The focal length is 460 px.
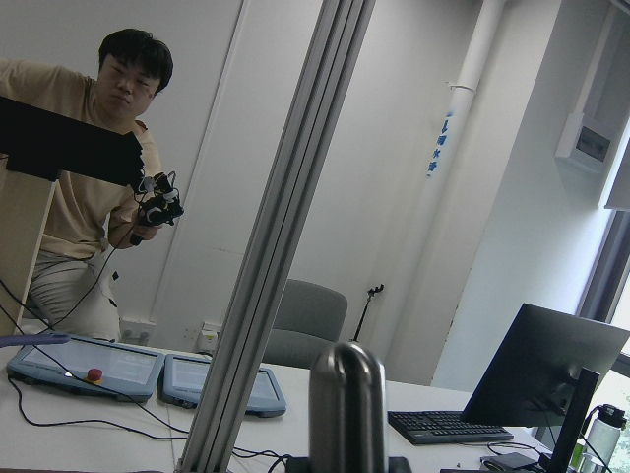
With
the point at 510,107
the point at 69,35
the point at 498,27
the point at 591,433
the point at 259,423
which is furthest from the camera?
the point at 498,27

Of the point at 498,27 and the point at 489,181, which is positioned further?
the point at 498,27

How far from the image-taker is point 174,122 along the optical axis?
2389 millimetres

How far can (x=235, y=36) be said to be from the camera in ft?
7.854

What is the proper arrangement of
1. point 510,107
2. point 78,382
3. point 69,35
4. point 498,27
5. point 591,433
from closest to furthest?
point 78,382 < point 591,433 < point 69,35 < point 510,107 < point 498,27

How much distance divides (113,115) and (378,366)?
1474mm

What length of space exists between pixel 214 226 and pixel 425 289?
49.25 inches

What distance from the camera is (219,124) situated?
246.0 centimetres

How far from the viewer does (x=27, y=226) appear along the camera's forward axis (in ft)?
3.568

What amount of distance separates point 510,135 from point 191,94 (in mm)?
1659

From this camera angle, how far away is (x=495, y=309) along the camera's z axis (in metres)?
2.500

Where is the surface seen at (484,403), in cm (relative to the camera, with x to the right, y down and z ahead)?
(39.7, 38.6, 107.4)

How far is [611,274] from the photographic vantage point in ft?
9.025

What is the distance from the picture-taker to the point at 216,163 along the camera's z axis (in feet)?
8.192

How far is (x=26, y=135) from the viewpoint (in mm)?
1038

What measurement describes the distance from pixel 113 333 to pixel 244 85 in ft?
5.258

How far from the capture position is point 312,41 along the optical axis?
1.947ft

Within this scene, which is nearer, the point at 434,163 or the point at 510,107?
the point at 510,107

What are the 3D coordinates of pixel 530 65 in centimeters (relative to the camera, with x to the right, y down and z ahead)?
(109.1, -88.2, 232.4)

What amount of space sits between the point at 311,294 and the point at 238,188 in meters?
0.759

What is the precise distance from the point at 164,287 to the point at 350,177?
4.157ft

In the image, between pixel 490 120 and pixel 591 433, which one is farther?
pixel 490 120

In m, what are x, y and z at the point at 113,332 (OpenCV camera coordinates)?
(-0.585, 0.271, 1.327)
